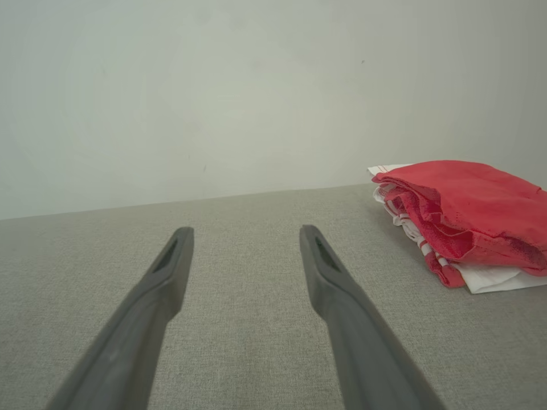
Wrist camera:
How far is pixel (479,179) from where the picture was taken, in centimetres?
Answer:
31.8
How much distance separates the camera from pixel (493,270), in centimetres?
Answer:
25.8
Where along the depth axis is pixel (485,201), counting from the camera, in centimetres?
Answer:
26.7
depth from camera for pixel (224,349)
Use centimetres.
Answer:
22.0
